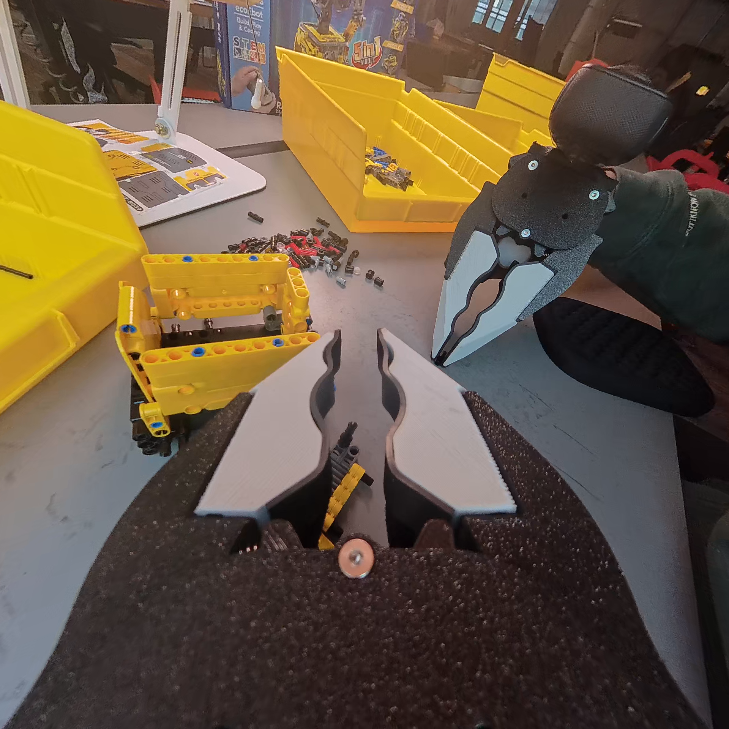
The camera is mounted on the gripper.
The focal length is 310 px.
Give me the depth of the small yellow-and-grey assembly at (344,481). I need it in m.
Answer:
0.173
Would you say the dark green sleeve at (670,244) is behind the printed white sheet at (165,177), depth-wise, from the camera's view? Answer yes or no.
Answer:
no
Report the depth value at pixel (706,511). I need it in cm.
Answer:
23.7
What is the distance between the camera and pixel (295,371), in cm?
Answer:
10.5
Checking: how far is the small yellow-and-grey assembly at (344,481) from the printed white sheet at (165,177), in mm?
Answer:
349
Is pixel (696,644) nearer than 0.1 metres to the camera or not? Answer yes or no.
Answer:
no
